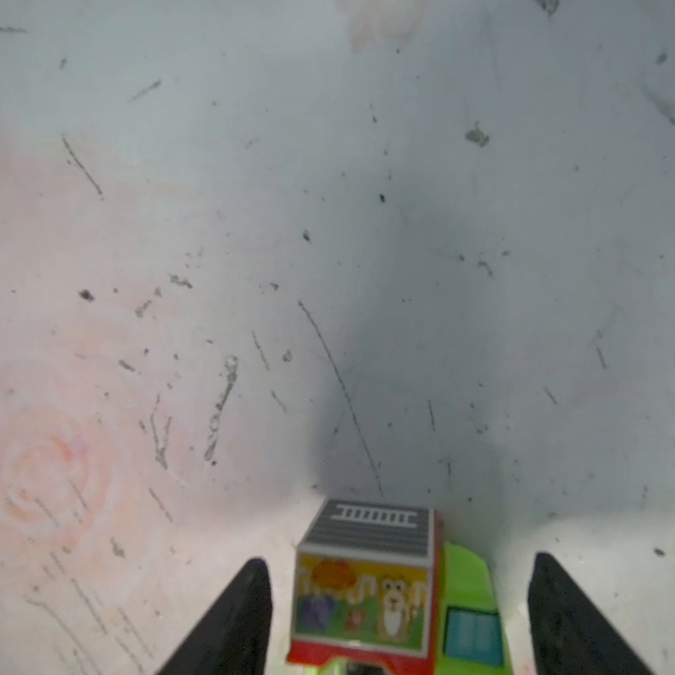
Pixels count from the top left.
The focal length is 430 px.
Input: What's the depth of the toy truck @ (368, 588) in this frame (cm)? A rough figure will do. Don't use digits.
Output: nine centimetres
